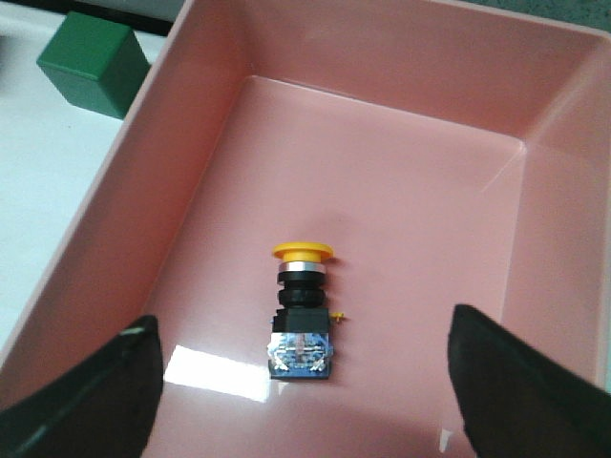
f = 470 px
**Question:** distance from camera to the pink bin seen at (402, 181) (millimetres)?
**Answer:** Approx. 336 mm

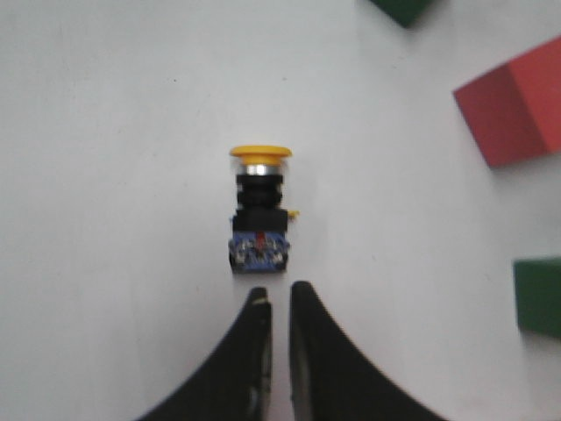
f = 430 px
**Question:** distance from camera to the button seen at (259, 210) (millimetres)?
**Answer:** Approx. 239 mm

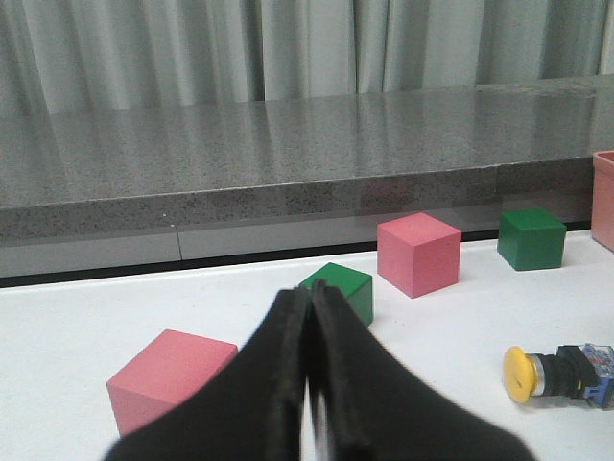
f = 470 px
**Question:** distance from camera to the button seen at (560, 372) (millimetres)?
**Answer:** Approx. 329 mm

